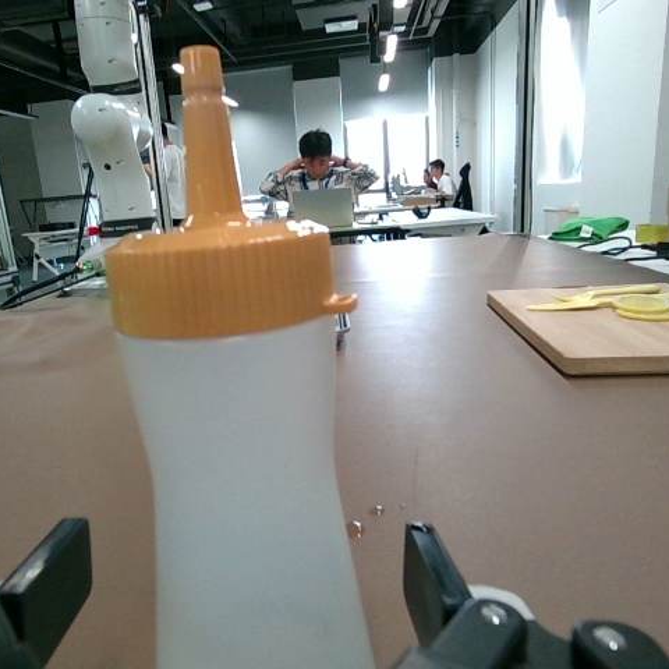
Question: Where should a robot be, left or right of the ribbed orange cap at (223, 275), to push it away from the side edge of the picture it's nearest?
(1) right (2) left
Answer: (2)

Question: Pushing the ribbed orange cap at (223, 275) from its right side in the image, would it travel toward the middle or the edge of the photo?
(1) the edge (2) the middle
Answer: (1)

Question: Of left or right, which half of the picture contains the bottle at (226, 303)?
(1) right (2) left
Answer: (2)

